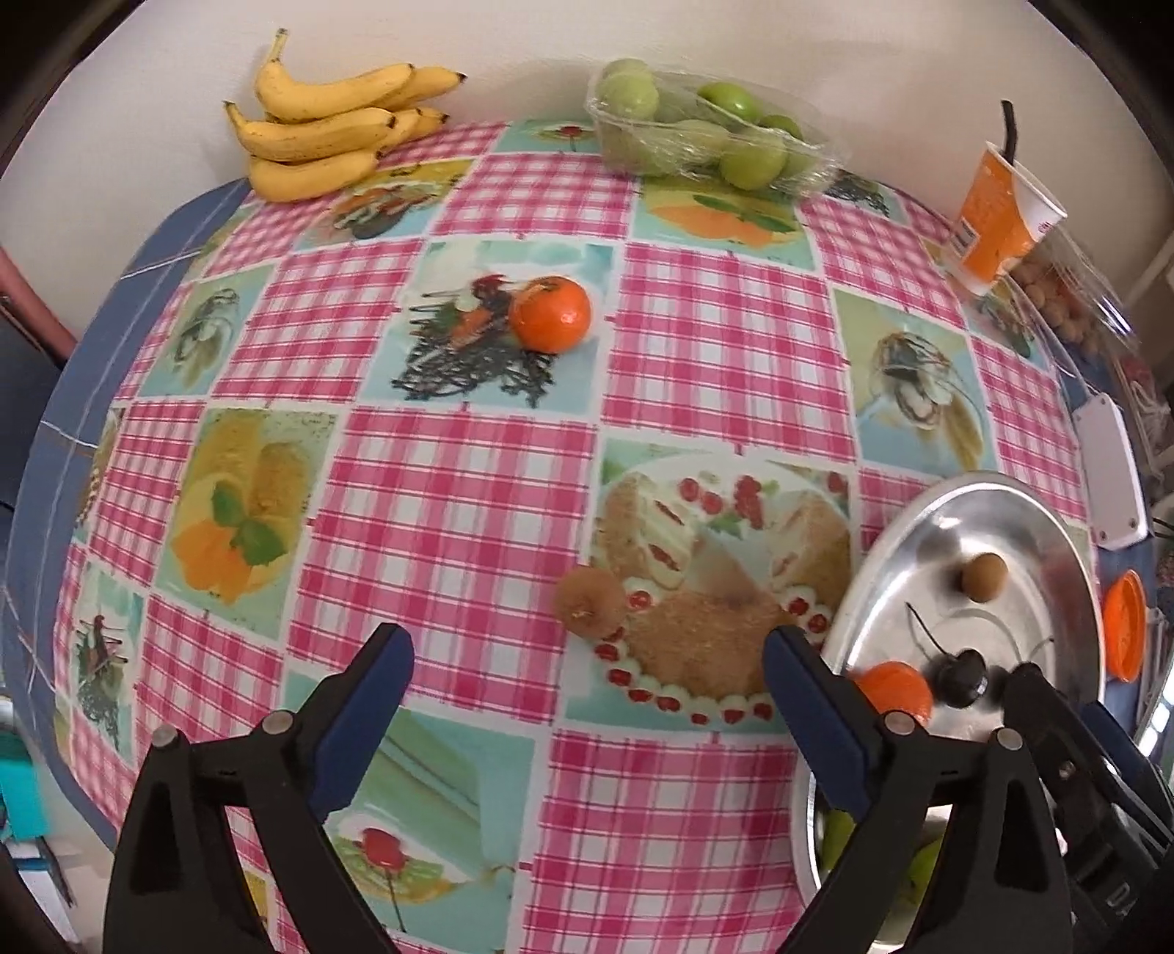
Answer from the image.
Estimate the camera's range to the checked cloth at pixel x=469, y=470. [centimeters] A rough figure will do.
19 centimeters
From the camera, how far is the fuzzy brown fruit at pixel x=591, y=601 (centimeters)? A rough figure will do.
15 centimeters
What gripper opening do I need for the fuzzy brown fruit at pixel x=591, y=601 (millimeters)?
26 millimeters
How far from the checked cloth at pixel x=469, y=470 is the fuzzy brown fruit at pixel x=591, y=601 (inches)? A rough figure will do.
3 inches
